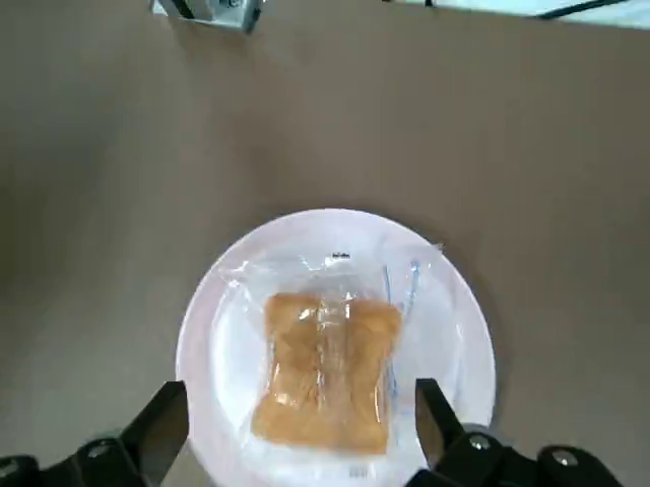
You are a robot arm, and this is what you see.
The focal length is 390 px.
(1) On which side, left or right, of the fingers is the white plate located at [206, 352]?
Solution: left
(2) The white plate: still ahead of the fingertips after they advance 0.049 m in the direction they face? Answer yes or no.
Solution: yes
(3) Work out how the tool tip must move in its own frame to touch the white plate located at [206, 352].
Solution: left: 0.068 m, then down: 0.025 m, then forward: 0.093 m
